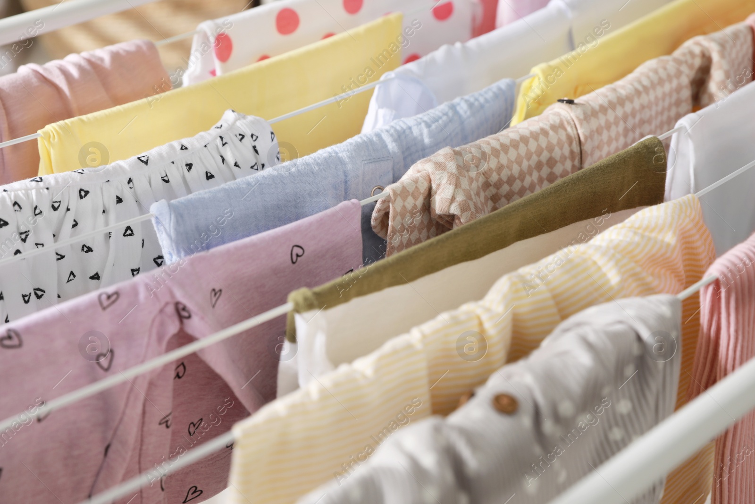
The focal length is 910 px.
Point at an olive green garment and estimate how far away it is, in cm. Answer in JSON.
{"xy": [507, 224], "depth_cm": 51.8}
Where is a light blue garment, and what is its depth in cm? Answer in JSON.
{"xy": [328, 178], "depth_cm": 55.5}
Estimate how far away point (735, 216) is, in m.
0.67
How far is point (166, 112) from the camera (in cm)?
62.4
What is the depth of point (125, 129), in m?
0.61
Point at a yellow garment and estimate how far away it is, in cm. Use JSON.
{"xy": [247, 98], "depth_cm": 66.9}
